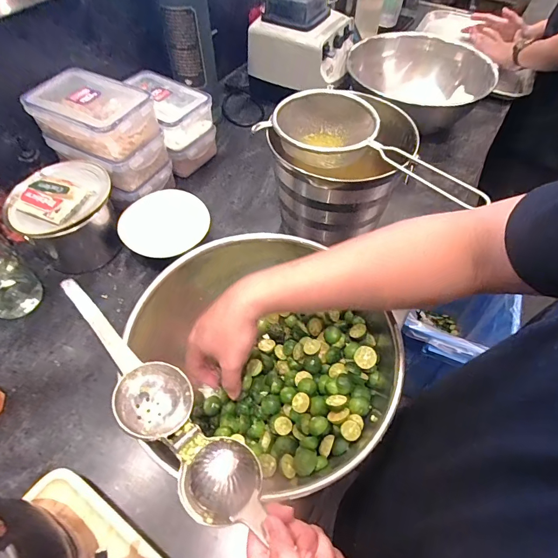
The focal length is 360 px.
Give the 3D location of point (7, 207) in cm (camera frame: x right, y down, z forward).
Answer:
(-41.2, -10.9, 55.1)

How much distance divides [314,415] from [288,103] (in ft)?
1.507

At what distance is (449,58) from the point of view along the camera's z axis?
0.833 metres

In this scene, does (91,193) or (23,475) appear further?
(91,193)

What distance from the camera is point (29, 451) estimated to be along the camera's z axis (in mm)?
465

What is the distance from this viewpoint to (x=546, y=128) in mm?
931

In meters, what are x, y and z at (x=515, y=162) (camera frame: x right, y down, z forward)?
(0.682, -0.336, 1.044)

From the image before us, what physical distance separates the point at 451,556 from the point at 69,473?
1.344ft

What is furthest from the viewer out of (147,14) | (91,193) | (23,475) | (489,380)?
(147,14)

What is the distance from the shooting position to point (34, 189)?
55.6 centimetres

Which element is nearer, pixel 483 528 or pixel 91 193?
pixel 483 528

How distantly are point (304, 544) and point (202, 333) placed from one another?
0.724 feet

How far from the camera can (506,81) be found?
994mm

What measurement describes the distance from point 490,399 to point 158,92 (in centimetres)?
73.5

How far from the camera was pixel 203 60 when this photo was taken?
0.743 meters

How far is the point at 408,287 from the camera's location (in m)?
0.370

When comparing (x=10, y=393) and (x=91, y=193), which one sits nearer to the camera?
(x=10, y=393)

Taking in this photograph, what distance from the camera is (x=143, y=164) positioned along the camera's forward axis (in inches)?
24.38

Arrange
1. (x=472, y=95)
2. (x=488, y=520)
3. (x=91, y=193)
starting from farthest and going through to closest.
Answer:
(x=472, y=95)
(x=91, y=193)
(x=488, y=520)

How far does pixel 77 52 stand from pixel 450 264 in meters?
0.709

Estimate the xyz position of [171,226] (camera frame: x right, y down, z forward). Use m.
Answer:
(-0.180, -0.088, 0.608)

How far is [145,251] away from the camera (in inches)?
22.88

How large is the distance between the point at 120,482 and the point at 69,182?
17.52 inches
